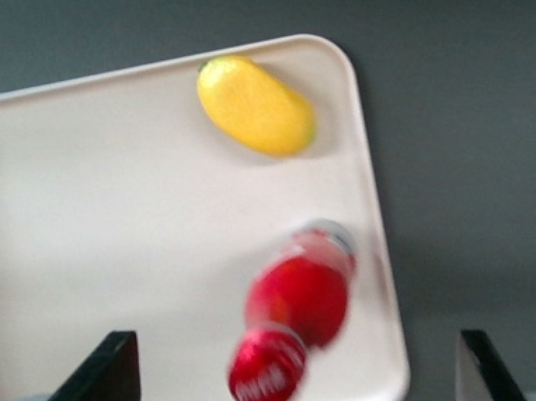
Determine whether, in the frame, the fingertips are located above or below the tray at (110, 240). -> Below
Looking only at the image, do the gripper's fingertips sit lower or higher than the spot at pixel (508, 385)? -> Higher
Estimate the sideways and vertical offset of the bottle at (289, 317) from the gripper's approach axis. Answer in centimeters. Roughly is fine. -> 1 centimetre to the left, 3 centimetres down
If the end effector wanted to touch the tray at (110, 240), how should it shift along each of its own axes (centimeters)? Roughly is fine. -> 15 centimetres to the left / 4 centimetres down / 23 centimetres forward
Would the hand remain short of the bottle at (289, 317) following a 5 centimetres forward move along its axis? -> Yep
